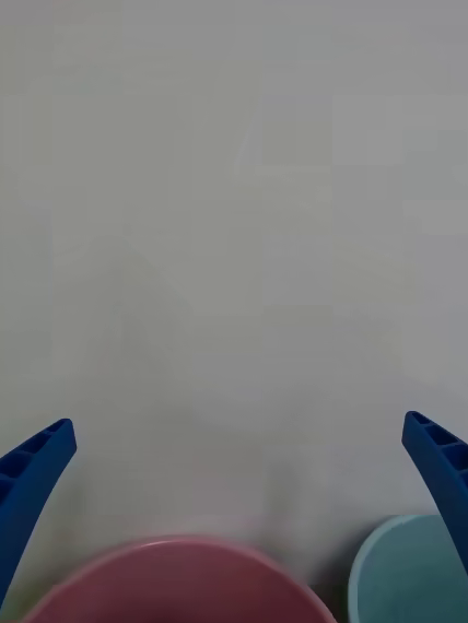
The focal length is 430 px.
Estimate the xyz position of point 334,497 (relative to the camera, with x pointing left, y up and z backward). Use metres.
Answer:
(-0.064, -0.119, -0.273)

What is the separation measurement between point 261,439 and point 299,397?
34mm

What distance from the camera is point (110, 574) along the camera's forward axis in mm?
239

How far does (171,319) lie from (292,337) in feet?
0.218

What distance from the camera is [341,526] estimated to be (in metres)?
0.278

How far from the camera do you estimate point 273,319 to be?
0.764ft

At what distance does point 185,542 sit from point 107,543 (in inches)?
1.86

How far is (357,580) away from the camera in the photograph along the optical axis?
0.768 ft

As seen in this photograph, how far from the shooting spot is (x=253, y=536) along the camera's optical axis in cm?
27.0

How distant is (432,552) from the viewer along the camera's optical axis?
0.273m

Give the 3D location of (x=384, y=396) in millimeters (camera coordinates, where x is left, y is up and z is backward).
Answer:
(-89, -50, -252)

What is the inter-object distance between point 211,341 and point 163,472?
0.084 m

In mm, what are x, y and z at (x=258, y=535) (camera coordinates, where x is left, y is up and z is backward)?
(-16, -141, -270)

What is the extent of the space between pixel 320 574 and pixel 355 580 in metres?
0.053

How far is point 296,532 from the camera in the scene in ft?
0.901

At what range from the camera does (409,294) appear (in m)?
0.241

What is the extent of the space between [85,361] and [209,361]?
0.064 metres

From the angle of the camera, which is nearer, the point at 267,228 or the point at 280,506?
the point at 267,228

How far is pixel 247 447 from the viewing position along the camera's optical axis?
25.0 centimetres
